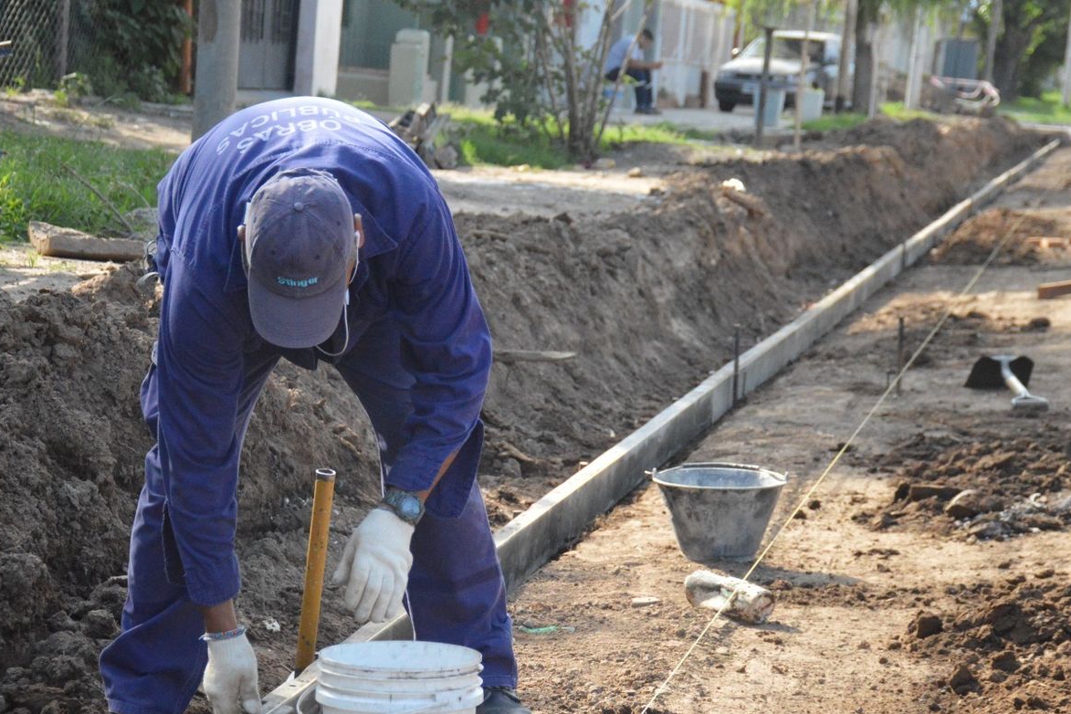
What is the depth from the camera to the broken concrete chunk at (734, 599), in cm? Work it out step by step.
Edges: (684, 581), (772, 610)
Real size parallel to the image plane ≈ 34.4 cm
Size in the image = √((772 - 684)² + (610 - 581)²) = 93 px
Focal length ≈ 1500 px
Depth = focal length × real size / size in the image = 1500 × 34.4 / 93 = 554.8 cm
